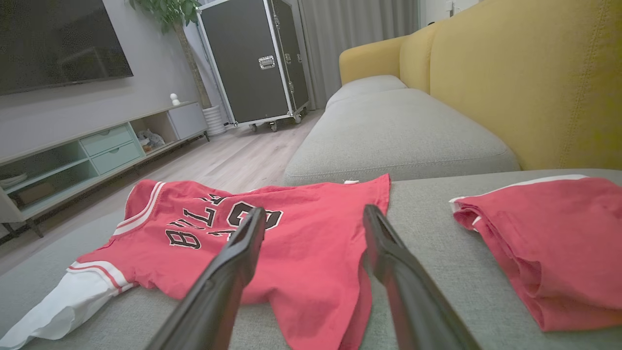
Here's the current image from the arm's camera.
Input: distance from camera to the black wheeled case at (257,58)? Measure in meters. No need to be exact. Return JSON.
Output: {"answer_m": 2.34}
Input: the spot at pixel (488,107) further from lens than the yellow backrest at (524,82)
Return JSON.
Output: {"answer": true}
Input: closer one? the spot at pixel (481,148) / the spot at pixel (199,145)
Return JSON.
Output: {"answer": "spot at pixel (481,148)"}
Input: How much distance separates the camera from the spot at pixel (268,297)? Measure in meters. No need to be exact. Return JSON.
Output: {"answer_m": 0.20}
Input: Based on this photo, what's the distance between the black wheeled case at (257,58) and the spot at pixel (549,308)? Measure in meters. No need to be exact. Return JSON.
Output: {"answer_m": 2.70}
